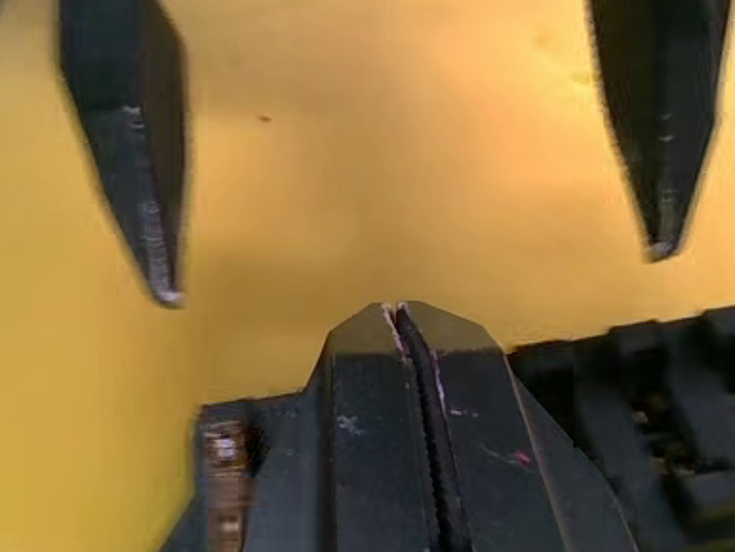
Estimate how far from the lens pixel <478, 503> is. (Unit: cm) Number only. 6.3
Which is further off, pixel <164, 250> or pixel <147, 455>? pixel <147, 455>
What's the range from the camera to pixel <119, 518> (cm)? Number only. 12.6
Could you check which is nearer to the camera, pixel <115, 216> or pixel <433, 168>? pixel <115, 216>
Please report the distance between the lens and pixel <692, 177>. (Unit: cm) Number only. 11.7
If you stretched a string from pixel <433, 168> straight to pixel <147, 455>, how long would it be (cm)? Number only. 9.0
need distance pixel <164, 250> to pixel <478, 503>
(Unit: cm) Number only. 6.7
